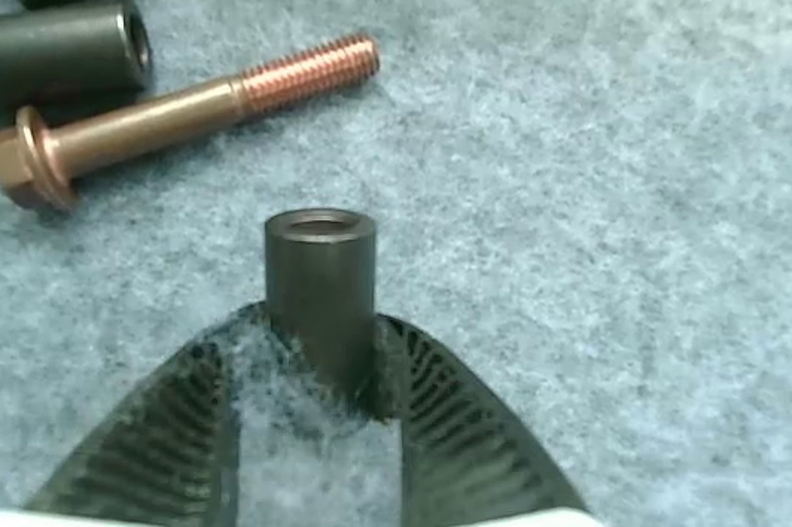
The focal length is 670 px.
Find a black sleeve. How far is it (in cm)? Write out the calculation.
Position in the image: (320, 273)
Opposite edges: (267, 305), (374, 305)
Apparent size = 374 - 267 = 107 px
Real size ≈ 1.7 cm
Depth = focal length × real size / apparent size = 670 × 1.7 / 107 = 10.6 cm
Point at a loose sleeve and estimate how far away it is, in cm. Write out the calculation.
Position in the image: (46, 57)
Opposite edges: (37, 10), (50, 102)
Apparent size = √((50 - 37)² + (102 - 10)²) = 93 px
Real size ≈ 1.7 cm
Depth = focal length × real size / apparent size = 670 × 1.7 / 93 = 12.2 cm
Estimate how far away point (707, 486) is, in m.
0.141
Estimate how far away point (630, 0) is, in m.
0.144
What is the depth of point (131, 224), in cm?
13.6
